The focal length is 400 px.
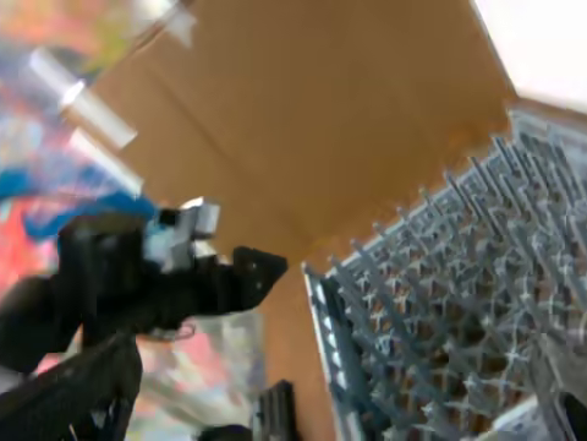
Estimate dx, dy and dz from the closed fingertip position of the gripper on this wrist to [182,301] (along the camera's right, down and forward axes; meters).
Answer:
(-0.121, 0.049, 0.325)

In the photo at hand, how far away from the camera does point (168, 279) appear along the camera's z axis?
1.376 feet

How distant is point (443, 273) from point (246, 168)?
19.60 inches

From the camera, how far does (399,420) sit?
1.679 feet

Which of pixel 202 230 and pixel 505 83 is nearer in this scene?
pixel 202 230

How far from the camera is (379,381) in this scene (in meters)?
0.582

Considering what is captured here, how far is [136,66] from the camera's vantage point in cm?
81.7

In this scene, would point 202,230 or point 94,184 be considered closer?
point 202,230

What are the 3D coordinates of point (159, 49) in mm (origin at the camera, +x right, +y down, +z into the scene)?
(-263, -338, 806)

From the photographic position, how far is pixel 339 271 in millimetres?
797

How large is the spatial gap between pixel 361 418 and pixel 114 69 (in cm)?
77.5

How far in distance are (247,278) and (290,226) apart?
1.870 feet

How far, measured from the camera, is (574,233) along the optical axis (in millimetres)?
522

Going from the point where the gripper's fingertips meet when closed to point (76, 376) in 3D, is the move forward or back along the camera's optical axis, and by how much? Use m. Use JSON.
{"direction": "back", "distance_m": 0.018}

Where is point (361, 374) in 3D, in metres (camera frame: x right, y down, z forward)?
(0.106, 0.237, 0.605)

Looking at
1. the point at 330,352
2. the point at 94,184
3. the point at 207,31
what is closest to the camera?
the point at 330,352

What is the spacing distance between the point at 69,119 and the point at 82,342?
2.049 feet

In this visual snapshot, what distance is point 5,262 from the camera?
0.980 meters

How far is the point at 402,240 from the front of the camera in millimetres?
770

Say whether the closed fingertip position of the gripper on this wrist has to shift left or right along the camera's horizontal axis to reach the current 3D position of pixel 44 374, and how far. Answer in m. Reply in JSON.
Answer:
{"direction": "left", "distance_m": 0.053}

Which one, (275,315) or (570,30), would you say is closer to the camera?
(570,30)

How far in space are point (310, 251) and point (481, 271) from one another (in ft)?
1.650

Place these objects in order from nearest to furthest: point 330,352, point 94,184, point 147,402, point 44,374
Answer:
point 44,374 < point 330,352 < point 94,184 < point 147,402

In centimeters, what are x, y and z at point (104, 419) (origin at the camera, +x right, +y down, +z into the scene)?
(-4.0, 4.2, 8.8)

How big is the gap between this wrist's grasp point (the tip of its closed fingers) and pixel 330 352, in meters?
0.528

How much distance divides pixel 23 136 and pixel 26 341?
0.661 metres

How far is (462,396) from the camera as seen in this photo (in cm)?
48.0
